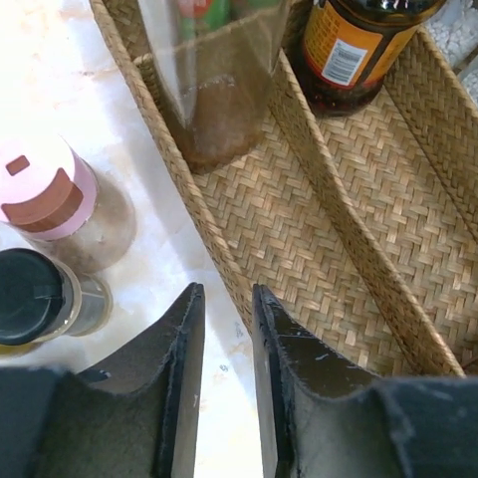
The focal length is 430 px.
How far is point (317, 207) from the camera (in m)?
0.297
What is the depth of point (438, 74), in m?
0.260
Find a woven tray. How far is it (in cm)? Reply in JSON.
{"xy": [467, 261], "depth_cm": 29.2}
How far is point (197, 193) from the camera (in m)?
0.235
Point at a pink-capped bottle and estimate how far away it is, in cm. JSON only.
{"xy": [36, 188], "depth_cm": 18.5}
